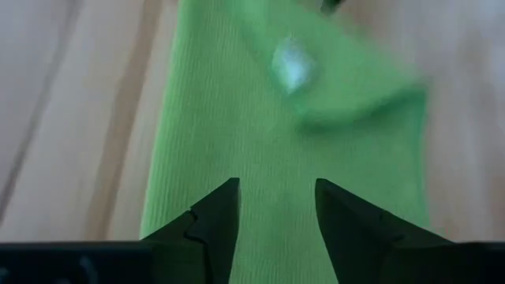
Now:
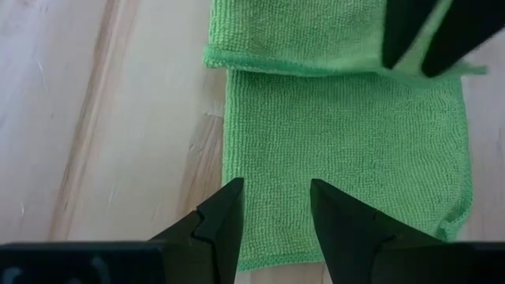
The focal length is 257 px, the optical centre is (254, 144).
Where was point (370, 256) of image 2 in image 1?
on the gripper
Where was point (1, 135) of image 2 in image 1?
out of view
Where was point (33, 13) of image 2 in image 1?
out of view
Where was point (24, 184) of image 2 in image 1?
out of view
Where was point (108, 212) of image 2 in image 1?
out of view
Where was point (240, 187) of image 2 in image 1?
on the gripper
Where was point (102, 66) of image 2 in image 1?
out of view
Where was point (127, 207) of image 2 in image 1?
out of view
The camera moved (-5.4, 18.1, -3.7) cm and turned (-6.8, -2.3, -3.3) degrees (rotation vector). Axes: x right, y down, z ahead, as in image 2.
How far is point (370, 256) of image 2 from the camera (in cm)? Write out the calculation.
In image 1: it moves with the camera, so can't triangulate
Depth ~ 6.1 cm
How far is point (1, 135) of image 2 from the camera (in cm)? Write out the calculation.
In image 1: out of view, so can't triangulate
Depth ~ 12.1 cm
